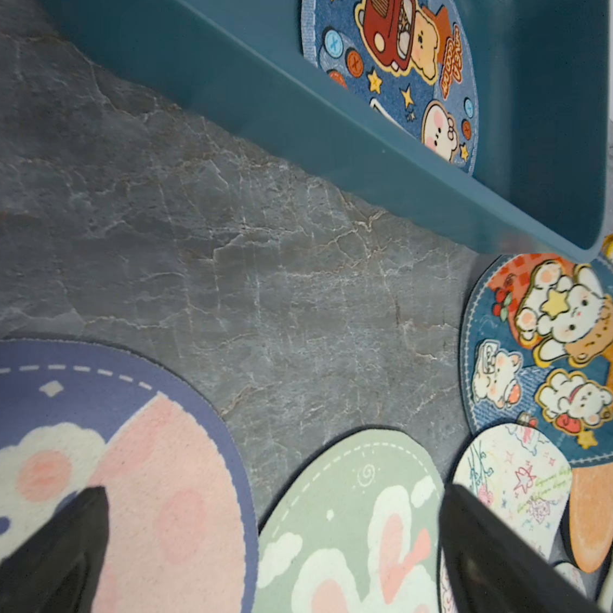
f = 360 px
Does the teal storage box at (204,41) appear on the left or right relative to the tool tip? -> left
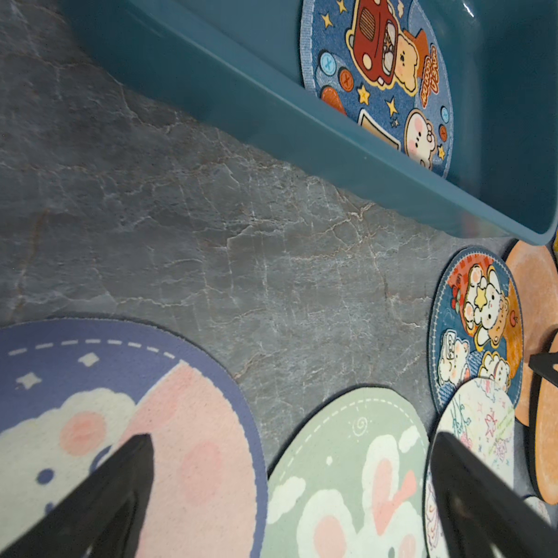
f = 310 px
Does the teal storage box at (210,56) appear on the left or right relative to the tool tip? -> left
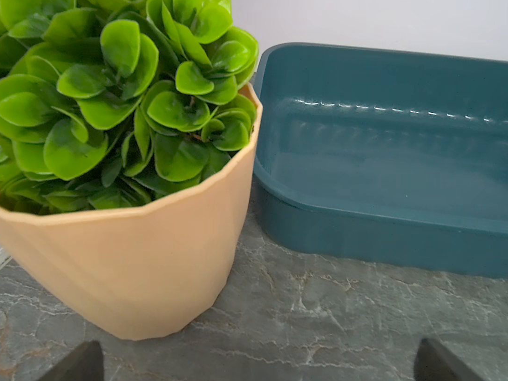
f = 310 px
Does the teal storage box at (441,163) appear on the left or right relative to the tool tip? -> right
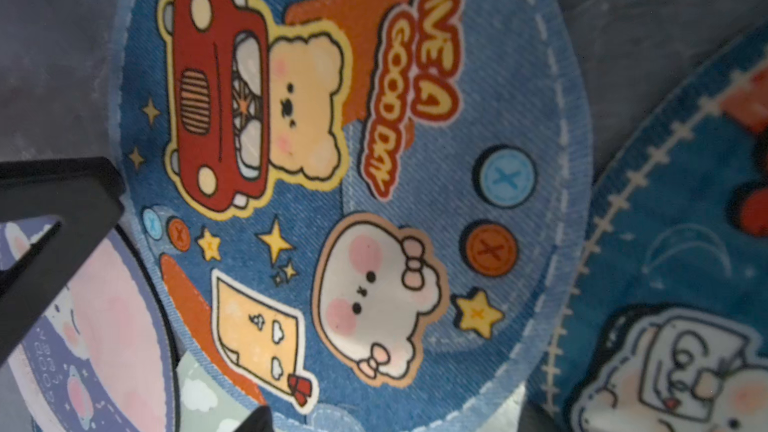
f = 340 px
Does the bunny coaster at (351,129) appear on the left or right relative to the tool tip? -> left
